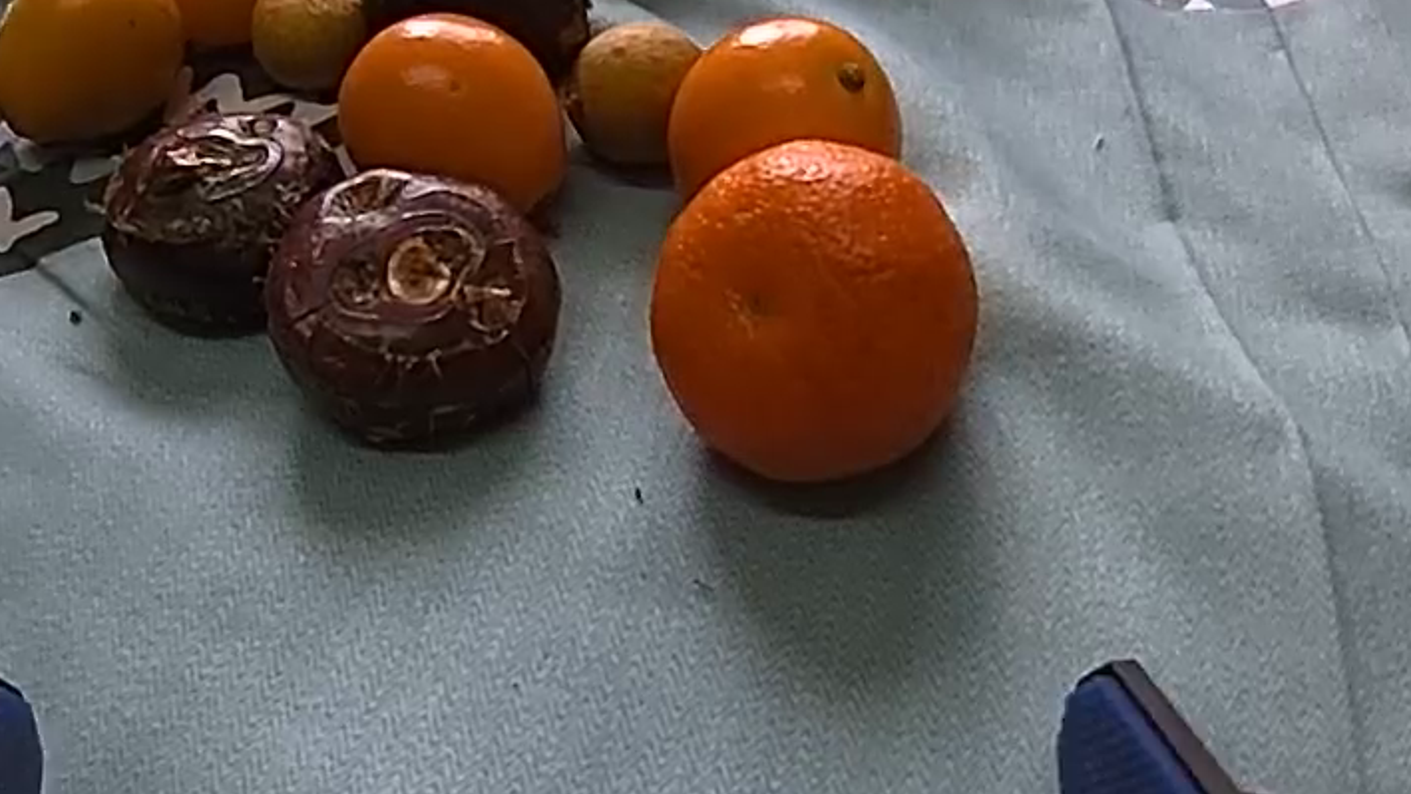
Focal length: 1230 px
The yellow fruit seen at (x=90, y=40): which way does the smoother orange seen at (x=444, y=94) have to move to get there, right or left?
left
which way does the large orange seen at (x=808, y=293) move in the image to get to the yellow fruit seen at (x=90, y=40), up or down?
up
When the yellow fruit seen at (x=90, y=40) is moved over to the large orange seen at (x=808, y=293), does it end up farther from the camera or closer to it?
closer
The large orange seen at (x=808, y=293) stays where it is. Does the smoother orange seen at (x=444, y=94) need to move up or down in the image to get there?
down
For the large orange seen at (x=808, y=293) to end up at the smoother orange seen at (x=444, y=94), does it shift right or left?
left
